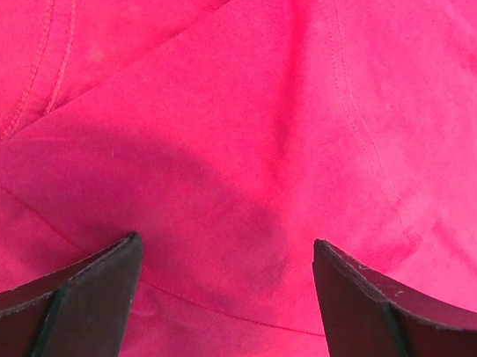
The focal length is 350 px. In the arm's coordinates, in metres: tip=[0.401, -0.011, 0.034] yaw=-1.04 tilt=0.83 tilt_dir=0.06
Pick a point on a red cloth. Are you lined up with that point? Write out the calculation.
Red cloth: pixel (249, 149)
Spot straight below the gripper: (211, 236)
Gap right in the image ≈ 0.020 m
Gap up in the image ≈ 0.040 m
Image right, in the arm's axes = (cos(yaw), sin(yaw)) = (cos(-1.04), sin(-1.04)) = (0.506, -0.862)
Image up, in the arm's axes = (-sin(yaw), cos(yaw)) = (0.862, 0.506)
Move = gap right · image right + gap up · image up = 0.020 · (0.506, -0.862) + 0.040 · (0.862, 0.506) = (0.045, 0.003) m
Goal = tip + move = (0.401, -0.011) + (0.045, 0.003) = (0.446, -0.008) m
Length of the move = √(0.045² + 0.003²) = 0.045 m
Lined up (within 0.02 m)? 0.045 ≥ 0.02, so no
